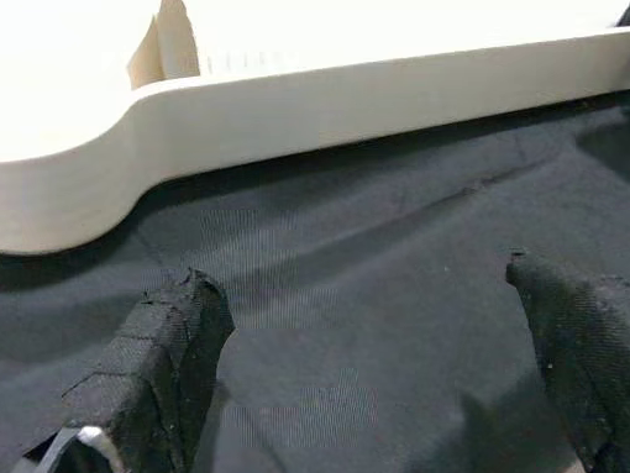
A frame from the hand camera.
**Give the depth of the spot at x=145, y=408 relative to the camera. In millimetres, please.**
70 millimetres

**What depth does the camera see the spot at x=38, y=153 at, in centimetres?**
13.1 centimetres

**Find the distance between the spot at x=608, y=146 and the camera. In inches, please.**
10.2 inches

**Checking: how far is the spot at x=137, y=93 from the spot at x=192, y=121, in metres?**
0.021 metres

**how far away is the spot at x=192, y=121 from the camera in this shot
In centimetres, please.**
16.6 centimetres

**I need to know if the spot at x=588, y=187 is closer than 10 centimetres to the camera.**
no

